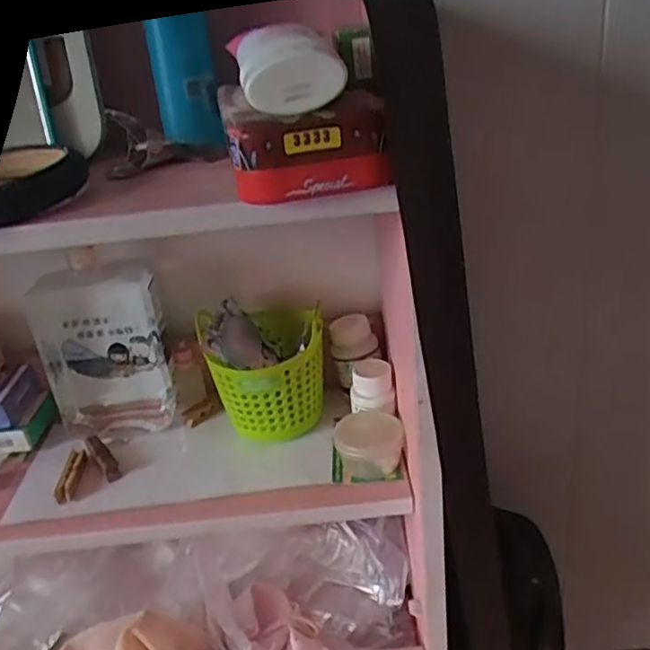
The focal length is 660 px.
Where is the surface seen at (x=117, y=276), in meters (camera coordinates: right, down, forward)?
(-0.181, -0.042, 0.570)

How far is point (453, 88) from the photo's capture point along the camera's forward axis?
0.63 m

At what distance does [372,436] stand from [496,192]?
1.325 ft

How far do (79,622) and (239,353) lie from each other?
0.928 feet

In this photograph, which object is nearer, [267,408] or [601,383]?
[267,408]

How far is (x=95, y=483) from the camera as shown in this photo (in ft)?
1.83

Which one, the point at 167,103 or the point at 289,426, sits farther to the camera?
the point at 289,426

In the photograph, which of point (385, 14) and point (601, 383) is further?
point (601, 383)

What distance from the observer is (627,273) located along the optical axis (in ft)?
1.94

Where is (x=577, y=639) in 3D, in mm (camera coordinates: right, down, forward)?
(358, 446, 928)

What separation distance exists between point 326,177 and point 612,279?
37.0cm

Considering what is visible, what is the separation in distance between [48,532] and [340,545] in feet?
0.83

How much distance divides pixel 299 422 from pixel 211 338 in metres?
0.10

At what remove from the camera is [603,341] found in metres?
0.69

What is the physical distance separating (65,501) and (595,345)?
54.0 centimetres

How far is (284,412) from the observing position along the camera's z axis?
1.804 feet

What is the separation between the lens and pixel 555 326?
711mm

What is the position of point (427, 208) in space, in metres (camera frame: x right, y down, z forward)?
(0.059, -0.067, 0.379)

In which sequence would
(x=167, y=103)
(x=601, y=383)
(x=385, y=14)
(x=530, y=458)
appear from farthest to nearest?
1. (x=530, y=458)
2. (x=601, y=383)
3. (x=167, y=103)
4. (x=385, y=14)

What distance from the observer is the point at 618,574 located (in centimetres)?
88.8

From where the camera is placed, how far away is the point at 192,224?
375 millimetres

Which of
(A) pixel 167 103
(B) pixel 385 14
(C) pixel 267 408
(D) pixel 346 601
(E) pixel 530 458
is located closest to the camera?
(B) pixel 385 14

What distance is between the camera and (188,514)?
50.4 cm
